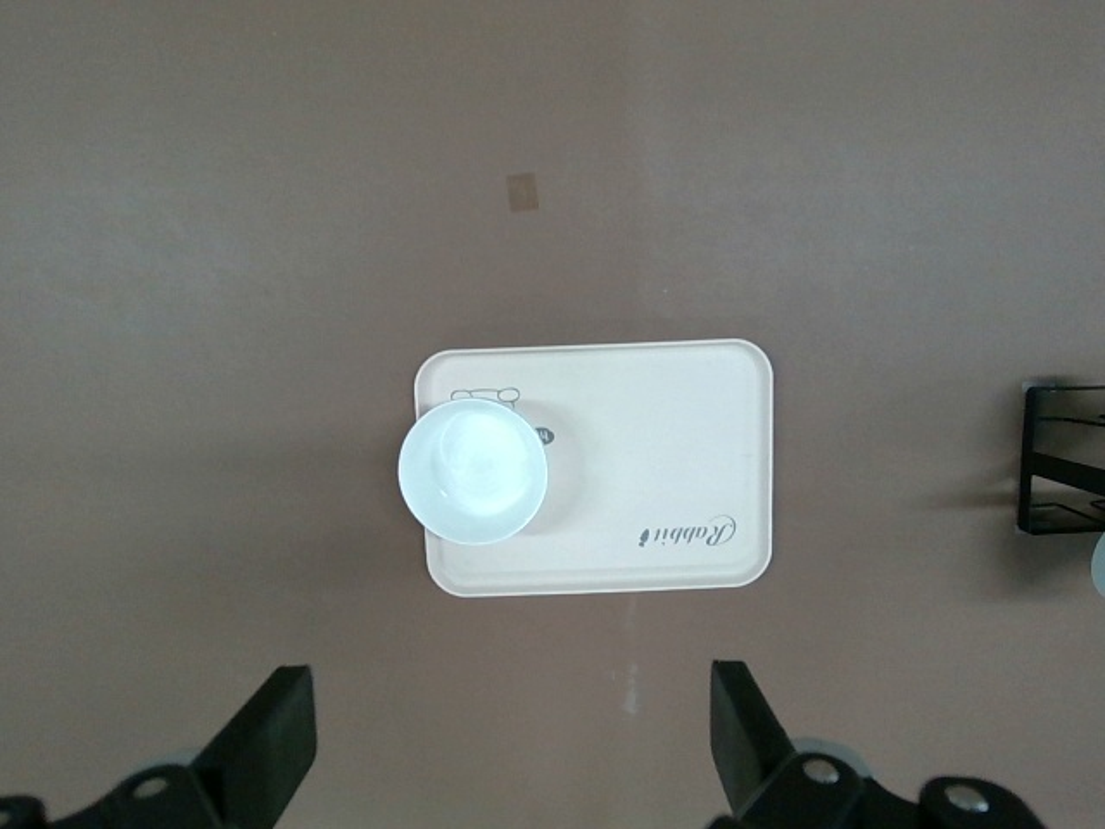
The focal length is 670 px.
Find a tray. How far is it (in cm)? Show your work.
Pixel: (653, 430)
Edges: (591, 346), (601, 592)
Span in the image = √((601 - 591)² + (592 - 346)²) = 246 px
Actual span ≈ 22.0 cm
Distance = focal length · actual span / span in the image = 670 · 22.0 / 246 = 59.9 cm
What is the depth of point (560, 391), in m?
0.58
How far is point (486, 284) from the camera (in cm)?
56.7
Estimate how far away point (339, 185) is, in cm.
55.6
